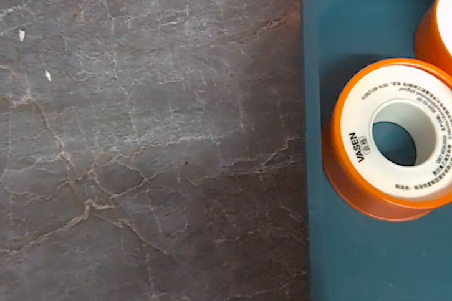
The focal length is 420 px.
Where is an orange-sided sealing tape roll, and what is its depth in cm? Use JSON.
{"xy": [400, 91], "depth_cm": 20.2}
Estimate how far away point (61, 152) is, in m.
0.217
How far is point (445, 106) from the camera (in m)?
0.199
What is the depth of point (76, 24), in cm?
23.7
